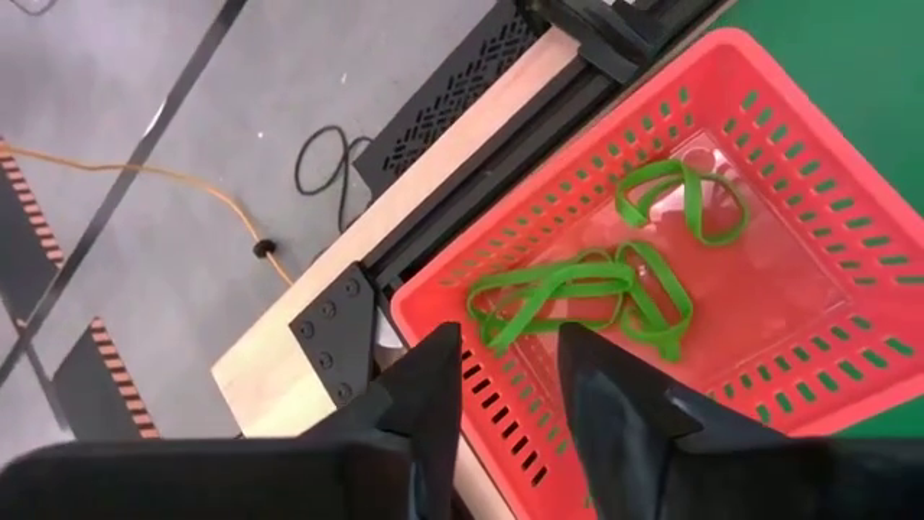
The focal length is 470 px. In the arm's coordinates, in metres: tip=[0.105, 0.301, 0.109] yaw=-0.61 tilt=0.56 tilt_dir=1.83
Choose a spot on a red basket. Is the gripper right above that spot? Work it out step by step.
Red basket: pixel (803, 341)
Spot straight below the gripper: (594, 307)
Gap right in the image ≈ 0.077 m
Gap up in the image ≈ -0.010 m
Image right, in the arm's axes = (cos(yaw), sin(yaw)) = (cos(-0.61), sin(-0.61)) = (0.820, -0.573)
Image up, in the arm's axes = (-sin(yaw), cos(yaw)) = (0.573, 0.820)
Move = gap right × image right + gap up × image up = 0.077 × (0.820, -0.573) + (-0.010) × (0.573, 0.820) = (0.057, -0.052) m
Goal = tip + move = (0.105, 0.301) + (0.057, -0.052) = (0.162, 0.249) m
Length of the move = √(0.057² + (-0.052)²) = 0.077 m
Lined up (within 0.02 m)? 0.077 ≥ 0.02, so no
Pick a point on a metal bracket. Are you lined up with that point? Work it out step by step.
Metal bracket: pixel (332, 327)
Spot straight below the gripper: (594, 307)
Gap right in the image ≈ -0.133 m
Gap up in the image ≈ -0.014 m
Image right, in the arm's axes = (cos(yaw), sin(yaw)) = (cos(-0.61), sin(-0.61)) = (0.820, -0.573)
Image up, in the arm's axes = (-sin(yaw), cos(yaw)) = (0.573, 0.820)
Move = gap right × image right + gap up × image up = -0.133 × (0.820, -0.573) + (-0.014) × (0.573, 0.820) = (-0.117, 0.065) m
Goal = tip + move = (0.105, 0.301) + (-0.117, 0.065) = (-0.012, 0.366) m
Length of the move = √((-0.117)² + 0.065²) = 0.134 m
Lined up (within 0.02 m)? 0.134 ≥ 0.02, so no
